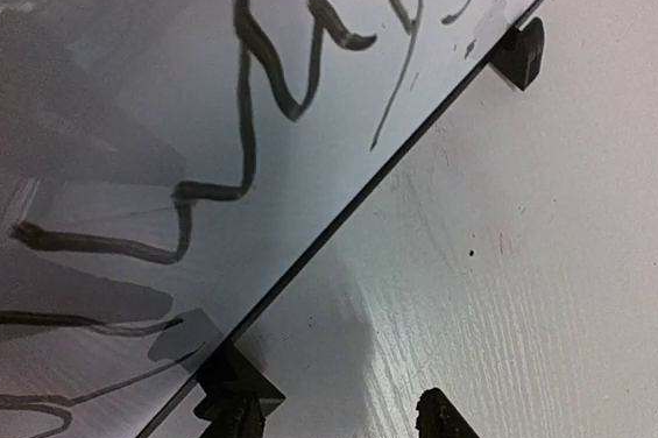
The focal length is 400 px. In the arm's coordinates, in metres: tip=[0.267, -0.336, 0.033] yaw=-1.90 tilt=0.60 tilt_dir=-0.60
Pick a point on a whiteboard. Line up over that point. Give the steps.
Whiteboard: at (197, 93)
Spot straight below the gripper: (326, 367)
Gap right in the picture ≈ -0.029 m
Gap up in the picture ≈ 0.059 m
Picture right, in the arm's axes = (cos(yaw), sin(yaw)) = (cos(-1.90), sin(-1.90)) = (-0.323, -0.946)
Picture up, in the arm's axes = (-sin(yaw), cos(yaw)) = (0.946, -0.323)
Move = gap right × picture right + gap up × picture up = -0.029 × (-0.323, -0.946) + 0.059 × (0.946, -0.323) = (0.065, 0.008) m
New position = tip + move = (0.267, -0.336) + (0.065, 0.008) = (0.332, -0.328) m
Distance to move = √(0.065² + 0.008²) = 0.065 m
Lined up already (within 0.02 m)? 0.065 ≥ 0.02, so no
